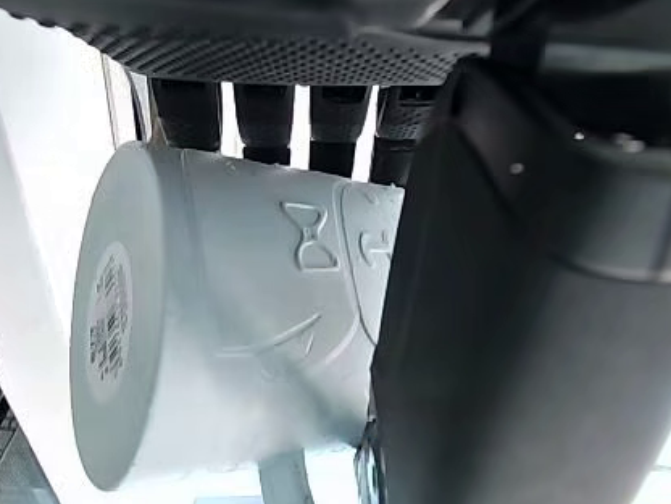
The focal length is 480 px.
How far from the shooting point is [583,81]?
0.046 metres

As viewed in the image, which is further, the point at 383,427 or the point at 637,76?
the point at 383,427

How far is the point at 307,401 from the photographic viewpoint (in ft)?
0.306

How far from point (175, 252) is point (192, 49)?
3.4 centimetres

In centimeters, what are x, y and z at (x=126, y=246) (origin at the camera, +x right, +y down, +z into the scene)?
(-4.3, -0.1, 9.7)

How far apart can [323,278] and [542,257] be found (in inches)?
2.17

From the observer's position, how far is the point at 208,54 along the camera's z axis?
0.241 ft

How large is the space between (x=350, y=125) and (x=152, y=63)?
0.064 metres

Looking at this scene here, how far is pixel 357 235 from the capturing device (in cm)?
10.5

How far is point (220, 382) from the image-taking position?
8.6 centimetres

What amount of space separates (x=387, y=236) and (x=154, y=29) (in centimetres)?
6.6

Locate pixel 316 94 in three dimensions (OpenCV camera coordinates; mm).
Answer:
(-5, -41, 123)

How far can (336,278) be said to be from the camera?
99mm

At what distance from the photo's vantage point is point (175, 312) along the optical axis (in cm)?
8.3

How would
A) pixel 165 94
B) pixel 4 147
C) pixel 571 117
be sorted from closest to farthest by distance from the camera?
pixel 571 117 < pixel 165 94 < pixel 4 147

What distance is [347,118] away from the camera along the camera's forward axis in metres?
0.130

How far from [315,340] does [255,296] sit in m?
0.014

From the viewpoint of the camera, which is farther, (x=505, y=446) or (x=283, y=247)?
(x=283, y=247)

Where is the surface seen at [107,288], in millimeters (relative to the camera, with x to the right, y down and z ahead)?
(-50, 8, 104)

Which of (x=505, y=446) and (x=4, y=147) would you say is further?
(x=4, y=147)

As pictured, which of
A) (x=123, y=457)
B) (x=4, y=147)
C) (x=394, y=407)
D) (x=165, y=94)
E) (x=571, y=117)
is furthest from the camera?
(x=4, y=147)

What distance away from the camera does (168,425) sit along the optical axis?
0.086 metres

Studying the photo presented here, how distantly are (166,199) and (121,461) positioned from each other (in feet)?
0.164
